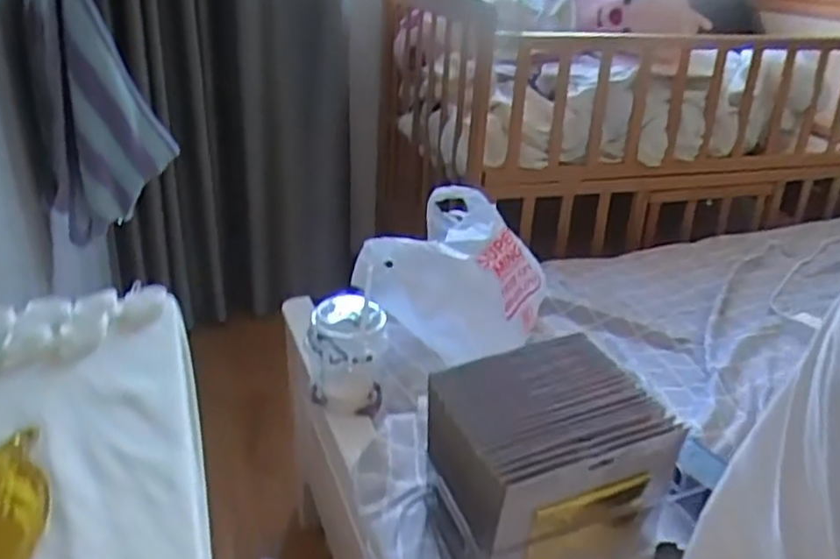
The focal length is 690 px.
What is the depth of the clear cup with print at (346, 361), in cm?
88.7
